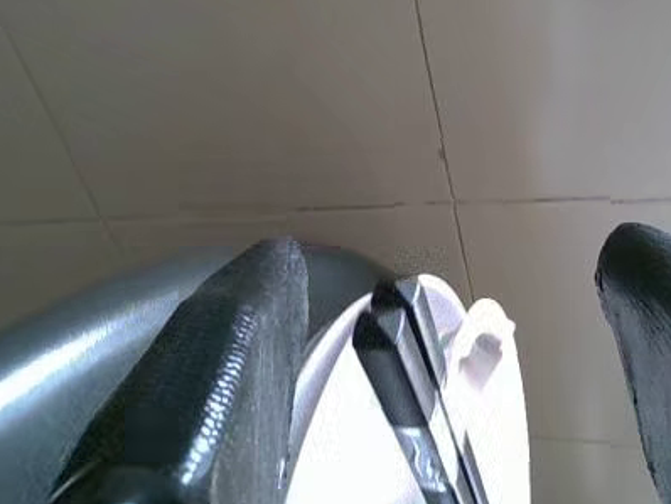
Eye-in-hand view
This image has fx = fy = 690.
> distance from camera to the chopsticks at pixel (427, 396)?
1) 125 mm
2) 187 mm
1
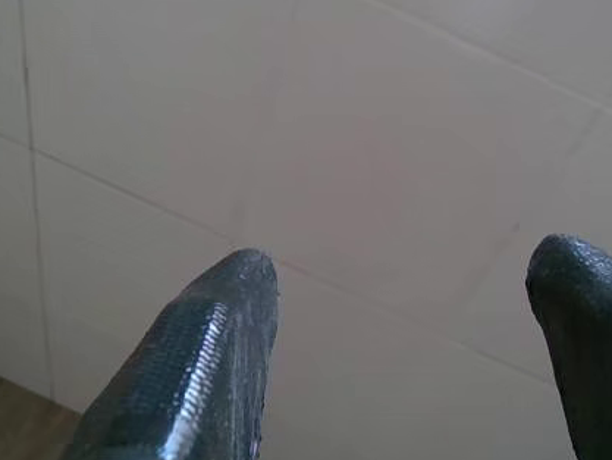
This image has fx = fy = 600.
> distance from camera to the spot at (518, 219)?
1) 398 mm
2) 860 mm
1
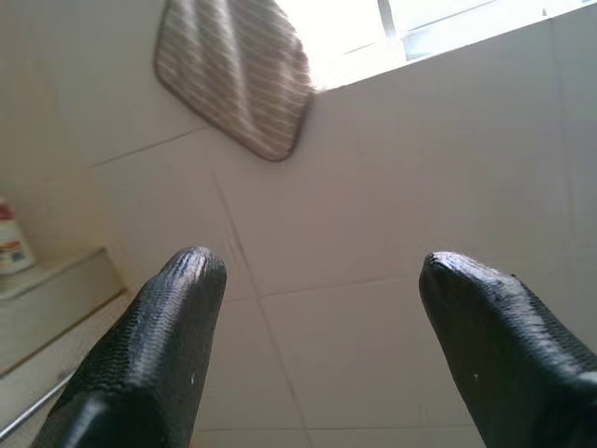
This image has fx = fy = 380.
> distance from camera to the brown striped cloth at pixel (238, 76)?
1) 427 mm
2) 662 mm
1
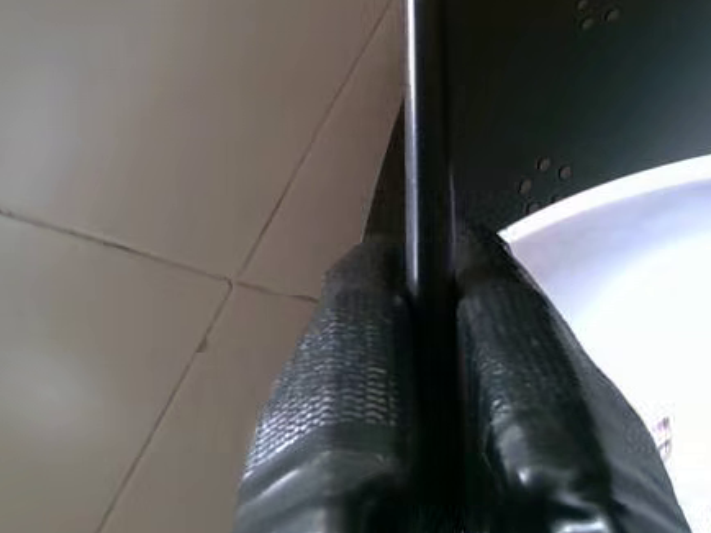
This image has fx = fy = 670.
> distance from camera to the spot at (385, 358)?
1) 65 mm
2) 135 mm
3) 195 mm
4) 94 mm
1
